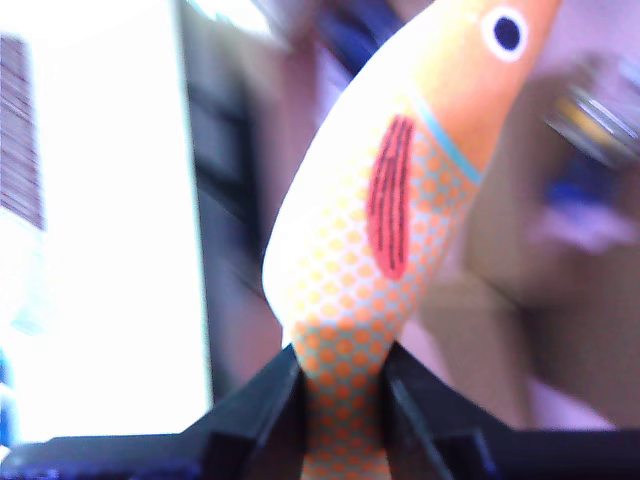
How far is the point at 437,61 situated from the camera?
4.30 inches

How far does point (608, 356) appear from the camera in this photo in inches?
9.80

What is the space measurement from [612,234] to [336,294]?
0.203m

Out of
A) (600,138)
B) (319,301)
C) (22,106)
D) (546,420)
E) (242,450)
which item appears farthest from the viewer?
(22,106)

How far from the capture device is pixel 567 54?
0.837 ft

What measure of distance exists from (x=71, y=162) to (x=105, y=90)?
0.221 ft

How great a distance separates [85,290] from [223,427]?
326 millimetres

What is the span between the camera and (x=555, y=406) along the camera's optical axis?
272 mm

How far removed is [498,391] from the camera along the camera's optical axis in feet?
0.910

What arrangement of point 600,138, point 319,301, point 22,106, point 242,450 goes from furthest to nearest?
point 22,106
point 600,138
point 319,301
point 242,450

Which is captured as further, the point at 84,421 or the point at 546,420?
the point at 84,421

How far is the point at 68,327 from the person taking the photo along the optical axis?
0.348 meters

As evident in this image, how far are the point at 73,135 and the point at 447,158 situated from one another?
0.345 m

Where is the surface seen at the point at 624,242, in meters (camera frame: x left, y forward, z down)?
(-0.154, 0.240, -0.004)

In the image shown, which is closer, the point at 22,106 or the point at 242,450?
the point at 242,450

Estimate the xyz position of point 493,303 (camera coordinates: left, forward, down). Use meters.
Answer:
(-0.097, 0.272, 0.033)

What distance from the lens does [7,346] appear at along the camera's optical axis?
324 mm

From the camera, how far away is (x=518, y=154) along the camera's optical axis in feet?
0.876

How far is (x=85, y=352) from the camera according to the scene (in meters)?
0.353

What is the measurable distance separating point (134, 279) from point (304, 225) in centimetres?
31.2

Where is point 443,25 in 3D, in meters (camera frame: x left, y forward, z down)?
(-0.027, 0.111, -0.055)

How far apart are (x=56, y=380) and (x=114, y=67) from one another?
254 mm
